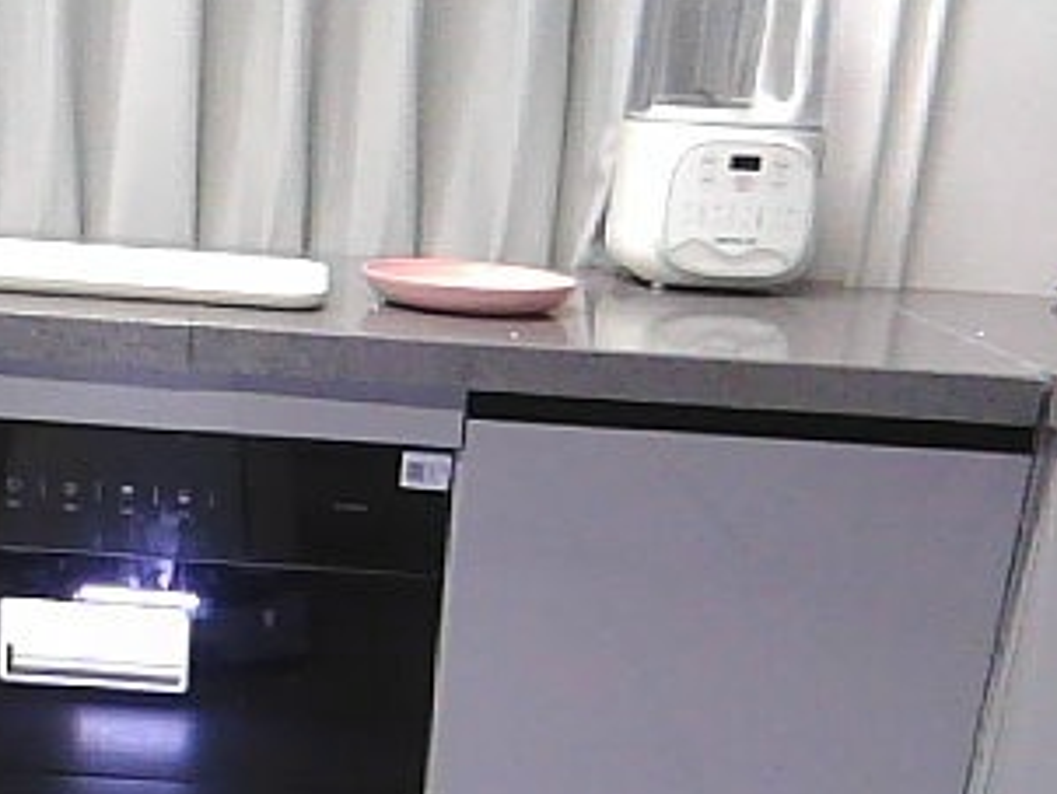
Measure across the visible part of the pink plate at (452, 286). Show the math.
Actual size ~ 18.4 cm
Edges: (372, 286), (575, 286)
Apparent size = 575 - 372 = 203 px
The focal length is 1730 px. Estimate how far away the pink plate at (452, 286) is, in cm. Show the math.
Distance = focal length * actual size / apparent size = 1730 * 18.4 / 203 = 156.8 cm
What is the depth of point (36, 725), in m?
1.51
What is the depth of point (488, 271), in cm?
166.3
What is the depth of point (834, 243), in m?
1.93
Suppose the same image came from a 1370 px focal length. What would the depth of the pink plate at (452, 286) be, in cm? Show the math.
Distance = focal length * actual size / apparent size = 1370 * 18.4 / 203 = 124.2 cm
